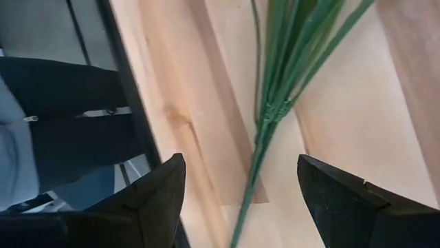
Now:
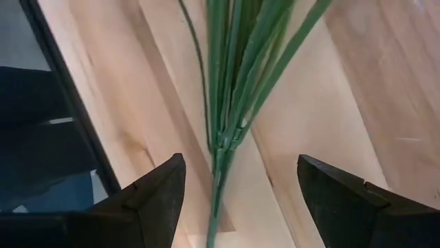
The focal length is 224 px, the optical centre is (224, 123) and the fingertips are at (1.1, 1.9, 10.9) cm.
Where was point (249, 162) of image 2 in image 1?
[289, 134]
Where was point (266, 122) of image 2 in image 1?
[310, 101]
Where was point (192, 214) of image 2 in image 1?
[229, 184]
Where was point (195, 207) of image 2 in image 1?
[232, 177]
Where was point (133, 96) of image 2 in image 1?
[184, 74]
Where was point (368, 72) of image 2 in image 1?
[415, 55]
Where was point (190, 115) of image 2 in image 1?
[237, 90]
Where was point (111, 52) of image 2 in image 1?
[168, 34]
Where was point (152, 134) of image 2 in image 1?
[198, 109]
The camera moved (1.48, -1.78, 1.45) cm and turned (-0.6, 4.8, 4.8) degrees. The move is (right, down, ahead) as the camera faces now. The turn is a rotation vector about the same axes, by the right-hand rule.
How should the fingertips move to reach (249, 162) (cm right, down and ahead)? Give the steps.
In image 1: (289, 134)
Lens distortion: small
Without the rotation = (289, 134) rotated by (0.6, -4.8, -4.8) degrees = (270, 127)
Parallax in y = 127 − 162 = -35 px
Pixels from centre = 127 − 123 = 4 px
Depth = (focal length × move down − pixels from centre × move ahead) ÷ parallax = (224 × (-1.78) − 4 × 1.45) ÷ (-35) = (-398.72 − 5.8) ÷ (-35) = -404.52 ÷ (-35) = 11.6 cm
Right of the camera = (x − centre x) × depth ÷ focal length = (249 − 224) × 11.6 ÷ 224 = 1.3 cm
Down from the camera = (y − centre y) × depth ÷ focal length = (162 − 123) × 11.6 ÷ 224 = 2.0 cm
From the fingertips = (right, down, depth) − fingertips = (1.3, 2.0, 11.6) − (1.1, 1.9, 10.9) = (0.2, 0.1, 0.7) cm
Would closing now pinch that exact spot? maybe
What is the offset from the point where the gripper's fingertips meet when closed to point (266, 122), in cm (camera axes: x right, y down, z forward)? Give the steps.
In image 1: (310, 101)
Lens distortion: small
Without the rotation = (310, 101) rotated by (0.6, -4.8, -4.8) degrees = (287, 93)
Parallax in y = 93 − 122 = -29 px
Pixels from centre = 93 − 123 = -30 px
Depth = (focal length × move down − pixels from centre × move ahead) ÷ parallax = (224 × (-1.78) − (-30) × 1.45) ÷ (-29) = (-398.72 − (-43.5)) ÷ (-29) = -355.22 ÷ (-29) = 12.2 cm
Right of the camera = (x − centre x) × depth ÷ focal length = (266 − 224) × 12.2 ÷ 224 = 2.3 cm
Down from the camera = (y − centre y) × depth ÷ focal length = (122 − 123) × 12.2 ÷ 224 = -0.1 cm
From the fingertips = (right, down, depth) − fingertips = (2.3, -0.1, 12.2) − (1.1, 1.9, 10.9) = (1.2, -2.0, 1.3) cm
Would closing now pinch that exact spot? no
